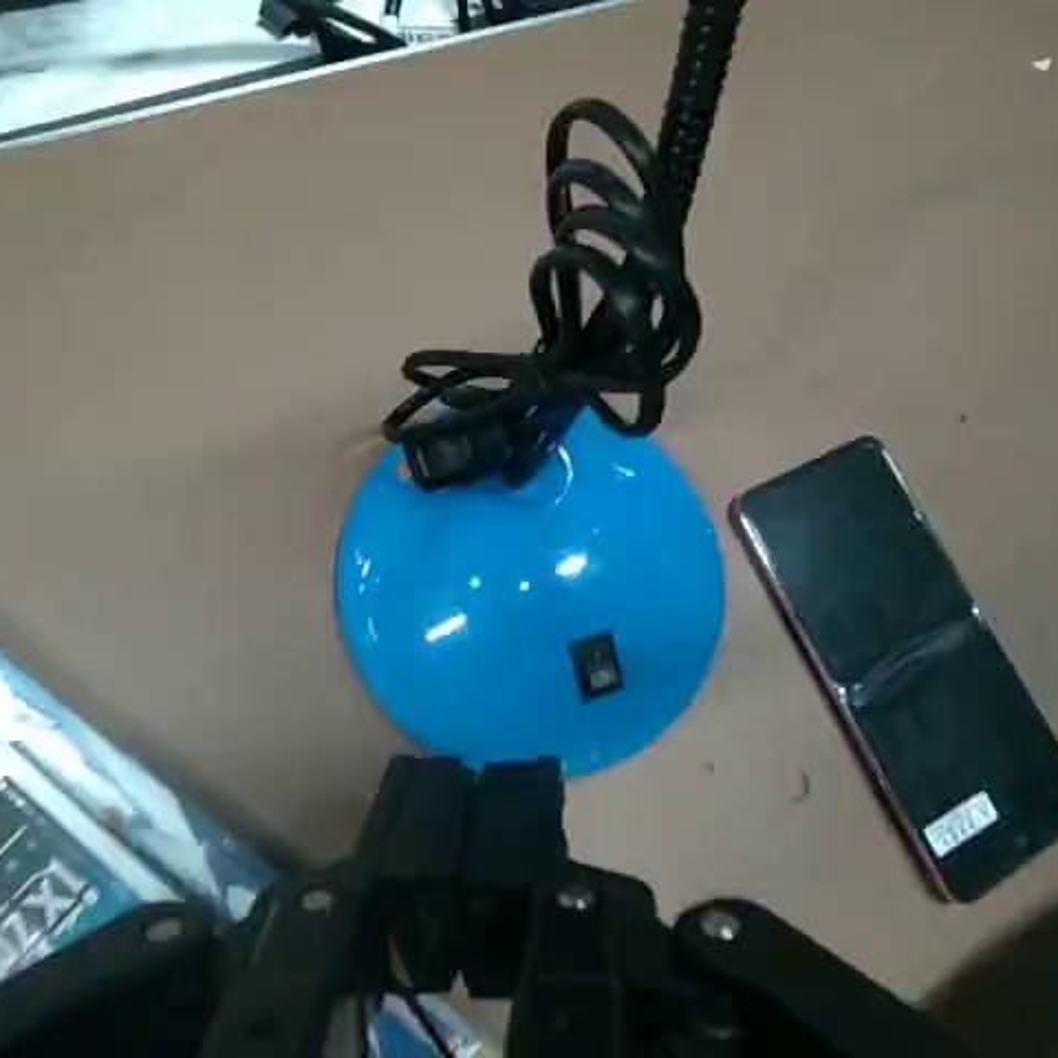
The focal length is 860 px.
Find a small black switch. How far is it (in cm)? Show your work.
Position in the image: (596, 664)
Endpoints: (590, 638), (604, 696)
Apparent size = sqrt((604 - 590)^2 + (696 - 638)^2) = 60 px
Actual size ≈ 1.9 cm
Distance = focal length * actual size / apparent size = 860 * 1.9 / 60 = 27.2 cm
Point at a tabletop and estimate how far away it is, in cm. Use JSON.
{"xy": [146, 331], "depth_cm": 30.4}
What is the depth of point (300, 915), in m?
0.09
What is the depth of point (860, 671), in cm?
31.9
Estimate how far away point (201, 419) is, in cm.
30.0
